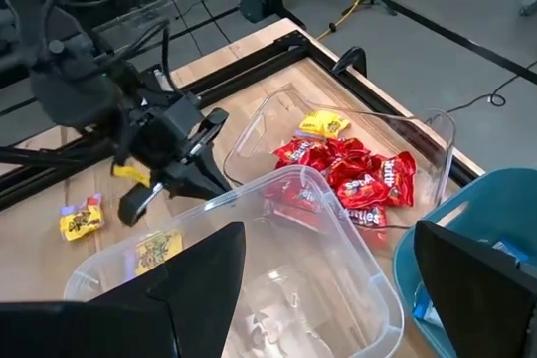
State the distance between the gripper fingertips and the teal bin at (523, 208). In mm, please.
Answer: 310 mm
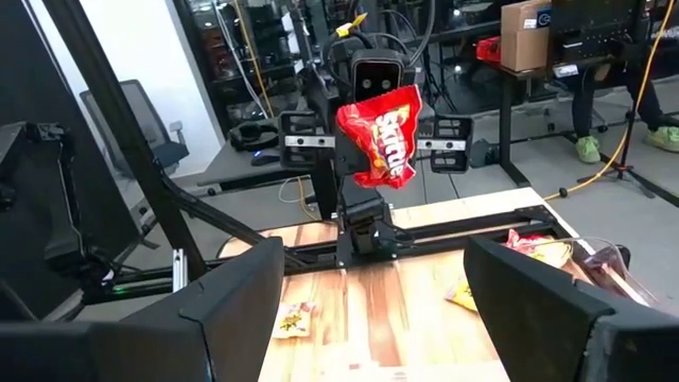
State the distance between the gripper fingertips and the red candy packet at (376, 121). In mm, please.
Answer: 159 mm
